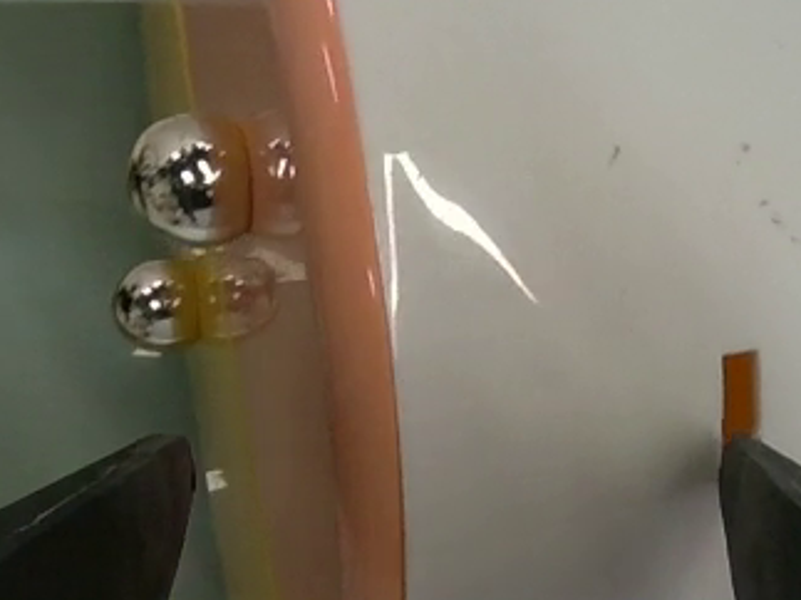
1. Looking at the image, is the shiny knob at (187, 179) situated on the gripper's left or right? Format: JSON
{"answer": "left"}
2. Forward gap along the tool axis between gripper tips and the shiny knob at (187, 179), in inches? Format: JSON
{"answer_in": 1.6}
